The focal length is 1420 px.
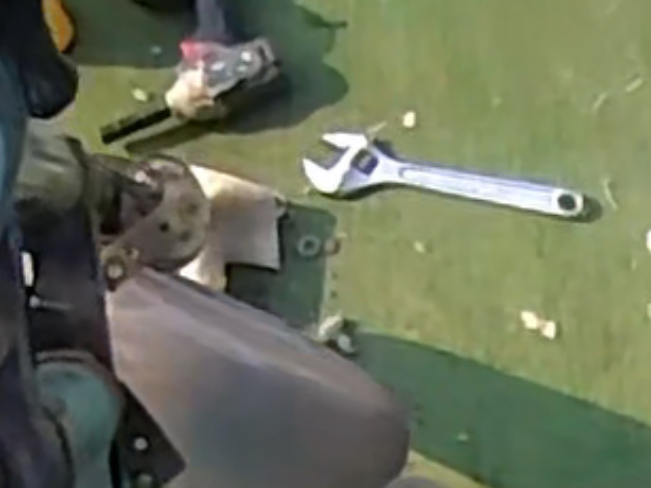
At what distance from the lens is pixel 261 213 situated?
1518 mm

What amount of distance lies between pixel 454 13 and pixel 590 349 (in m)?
0.437

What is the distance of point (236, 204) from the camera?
151.4 centimetres

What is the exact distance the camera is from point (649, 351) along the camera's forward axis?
142.3 cm

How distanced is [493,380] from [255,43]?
453 millimetres

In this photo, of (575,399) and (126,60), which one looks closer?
(575,399)

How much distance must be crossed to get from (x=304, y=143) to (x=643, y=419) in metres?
0.468

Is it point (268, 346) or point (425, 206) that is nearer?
point (268, 346)

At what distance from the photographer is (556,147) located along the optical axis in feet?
4.978

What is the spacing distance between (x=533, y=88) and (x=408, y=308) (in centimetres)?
29.4

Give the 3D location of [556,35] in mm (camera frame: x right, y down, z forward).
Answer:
(260, -236, 1577)

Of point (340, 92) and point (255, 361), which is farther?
point (340, 92)

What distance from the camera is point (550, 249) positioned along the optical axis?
147.7cm

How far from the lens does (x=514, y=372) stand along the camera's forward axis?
144.0 centimetres

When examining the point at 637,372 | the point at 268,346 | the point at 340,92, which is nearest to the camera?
the point at 268,346

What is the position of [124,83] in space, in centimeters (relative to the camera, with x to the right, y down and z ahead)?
(-22.9, -18.3, 162.8)

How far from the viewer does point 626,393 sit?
141.2cm

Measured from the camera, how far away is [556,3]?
160.0cm

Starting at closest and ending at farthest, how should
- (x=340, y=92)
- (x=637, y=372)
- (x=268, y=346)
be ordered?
(x=268, y=346) → (x=637, y=372) → (x=340, y=92)

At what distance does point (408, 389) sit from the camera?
4.741 ft

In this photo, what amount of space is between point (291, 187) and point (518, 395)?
1.094 feet

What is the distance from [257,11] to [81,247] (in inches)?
40.13

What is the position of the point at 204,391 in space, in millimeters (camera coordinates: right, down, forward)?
(-76, 93, 911)
